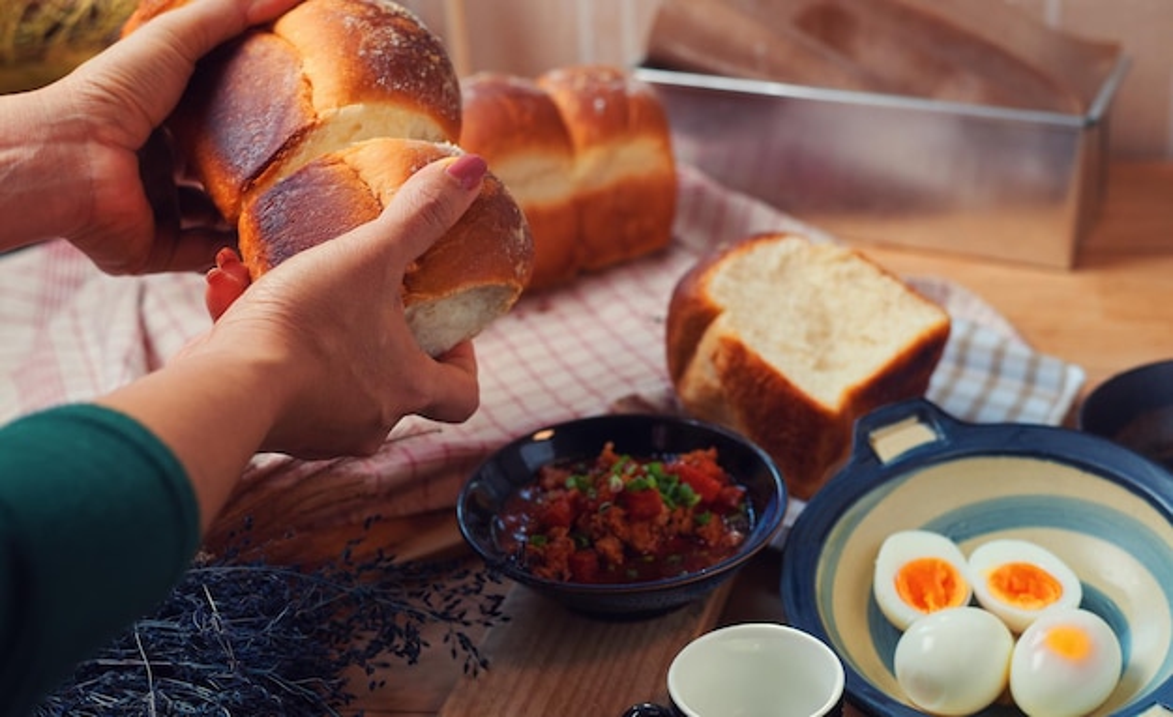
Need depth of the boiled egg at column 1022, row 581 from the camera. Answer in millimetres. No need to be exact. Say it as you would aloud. six hundred seventy-eight millimetres
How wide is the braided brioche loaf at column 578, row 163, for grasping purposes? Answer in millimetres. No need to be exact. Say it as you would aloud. one hundred thirteen millimetres
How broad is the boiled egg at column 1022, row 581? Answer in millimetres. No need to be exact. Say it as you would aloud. forty-one millimetres
